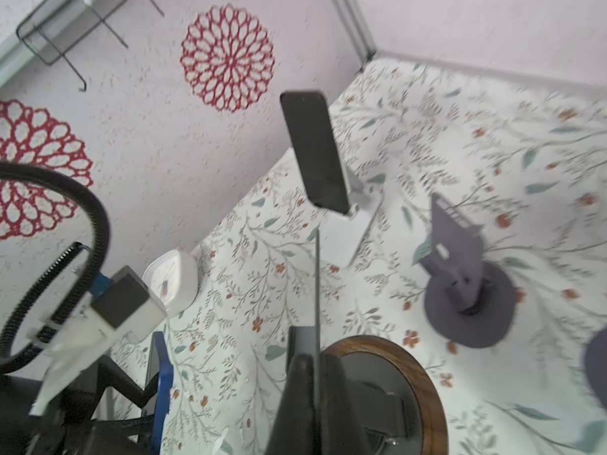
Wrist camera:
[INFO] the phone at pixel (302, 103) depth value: 369 millimetres.
